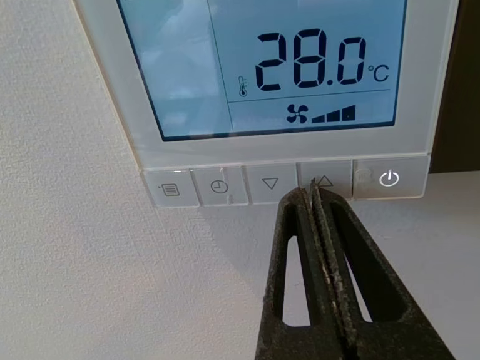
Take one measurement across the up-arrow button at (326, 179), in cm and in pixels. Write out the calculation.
True size ≈ 1.5 cm
Endpoints: (298, 179), (352, 179)
Size in the image = 352 - 298 = 54 px
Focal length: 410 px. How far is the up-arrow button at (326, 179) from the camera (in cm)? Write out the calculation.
Distance = focal length · true size / size in the image = 410 · 1.5 / 54 = 11.4 cm
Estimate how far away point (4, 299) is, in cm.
19.3
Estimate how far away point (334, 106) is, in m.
0.10
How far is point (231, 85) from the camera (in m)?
0.10
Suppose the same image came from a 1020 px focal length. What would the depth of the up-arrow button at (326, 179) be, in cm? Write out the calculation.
Distance = focal length · true size / size in the image = 1020 · 1.5 / 54 = 28.3 cm
